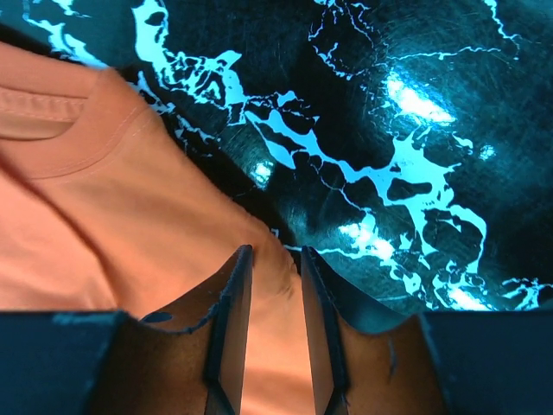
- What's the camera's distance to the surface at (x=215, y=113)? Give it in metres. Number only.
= 0.140
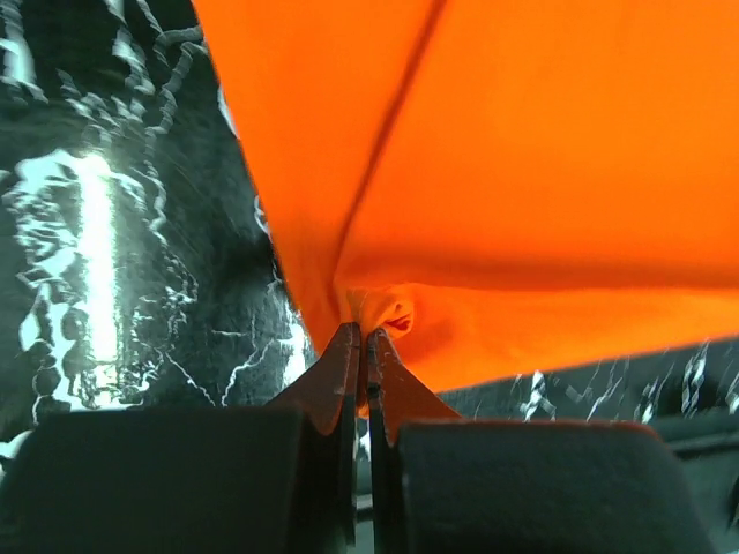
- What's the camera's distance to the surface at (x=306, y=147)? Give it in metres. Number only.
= 0.202
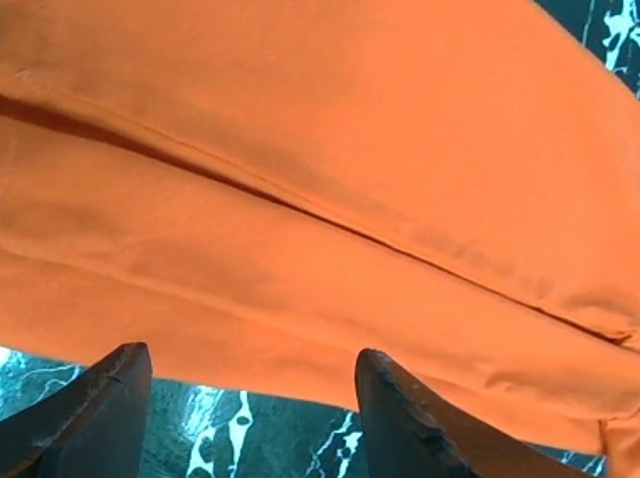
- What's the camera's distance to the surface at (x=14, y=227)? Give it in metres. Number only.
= 0.177
